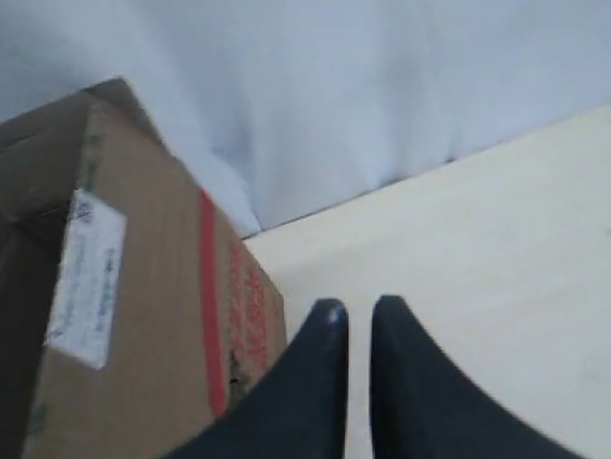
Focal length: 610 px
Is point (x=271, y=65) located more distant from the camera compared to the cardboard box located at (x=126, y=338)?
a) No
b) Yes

b) Yes

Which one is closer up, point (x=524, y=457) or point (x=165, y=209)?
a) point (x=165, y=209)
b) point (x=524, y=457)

b) point (x=524, y=457)

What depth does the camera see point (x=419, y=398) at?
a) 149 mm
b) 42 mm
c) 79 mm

c) 79 mm

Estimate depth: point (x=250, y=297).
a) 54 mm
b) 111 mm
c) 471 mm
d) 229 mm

c) 471 mm

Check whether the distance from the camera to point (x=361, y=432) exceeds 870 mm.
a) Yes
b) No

b) No

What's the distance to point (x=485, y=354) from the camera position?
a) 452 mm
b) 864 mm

a) 452 mm

